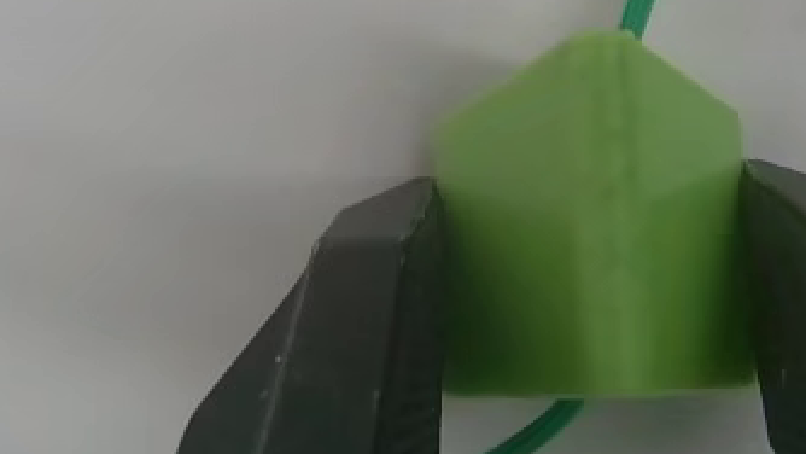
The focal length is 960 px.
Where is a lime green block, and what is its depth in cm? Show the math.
Position in the image: (590, 177)
Edges: (583, 38), (599, 395)
Size in the image = √((599 - 583)² + (395 - 38)²) = 357 px
Physical size ≈ 3.0 cm
Distance = focal length × physical size / size in the image = 960 × 3.0 / 357 = 8.1 cm
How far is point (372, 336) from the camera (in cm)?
6.7
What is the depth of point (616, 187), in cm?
7.9
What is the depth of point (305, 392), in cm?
6.4
